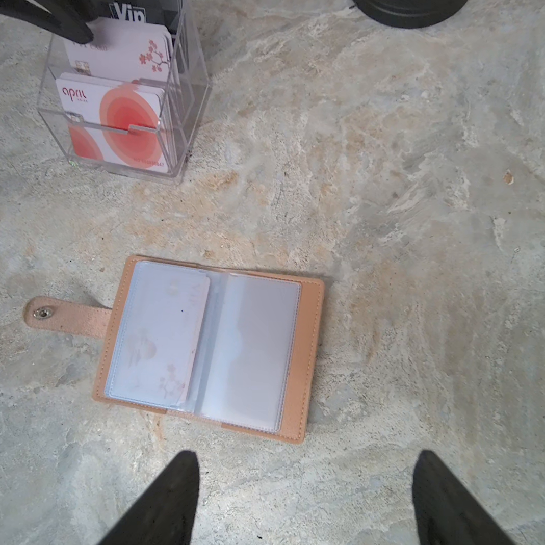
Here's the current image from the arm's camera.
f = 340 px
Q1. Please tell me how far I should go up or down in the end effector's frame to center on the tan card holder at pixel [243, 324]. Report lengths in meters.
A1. 0.059 m down

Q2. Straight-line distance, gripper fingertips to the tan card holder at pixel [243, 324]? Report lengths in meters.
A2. 0.166 m

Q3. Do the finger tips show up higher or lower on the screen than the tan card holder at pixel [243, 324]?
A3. lower

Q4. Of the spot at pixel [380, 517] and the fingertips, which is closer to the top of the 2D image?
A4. the fingertips

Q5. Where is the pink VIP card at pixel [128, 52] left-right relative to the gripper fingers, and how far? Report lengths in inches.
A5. 5.2 in to the left

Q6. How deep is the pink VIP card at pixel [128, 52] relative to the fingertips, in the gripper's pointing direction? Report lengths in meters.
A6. 0.233 m

